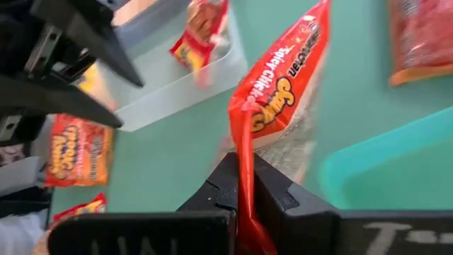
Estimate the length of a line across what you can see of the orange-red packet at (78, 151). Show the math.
True size ≈ 10.3 cm
Endpoints: (50, 149), (110, 155)
Size in pixels = √((110 - 50)² + (155 - 149)²) = 60 px
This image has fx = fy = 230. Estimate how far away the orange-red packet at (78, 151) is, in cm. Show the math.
Distance from the camera = focal length · true size / size in pixels = 230 · 10.3 / 60 = 39.5 cm
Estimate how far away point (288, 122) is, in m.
0.101
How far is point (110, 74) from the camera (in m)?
0.428
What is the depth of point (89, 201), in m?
0.385
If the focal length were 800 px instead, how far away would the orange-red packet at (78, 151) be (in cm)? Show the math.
Distance from the camera = focal length · true size / size in pixels = 800 · 10.3 / 60 = 137.3 cm
